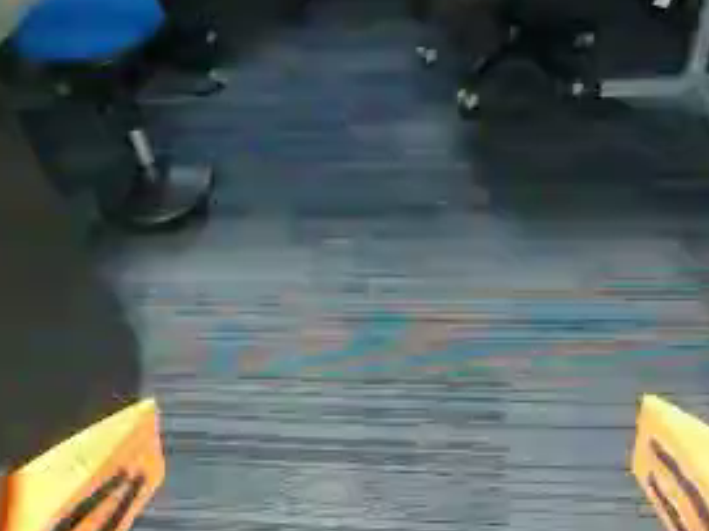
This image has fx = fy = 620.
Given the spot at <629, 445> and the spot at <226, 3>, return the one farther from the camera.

the spot at <226, 3>

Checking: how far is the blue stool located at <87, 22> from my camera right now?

1.4m

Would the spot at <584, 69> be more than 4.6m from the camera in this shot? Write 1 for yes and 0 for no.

0

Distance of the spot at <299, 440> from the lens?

1.2m

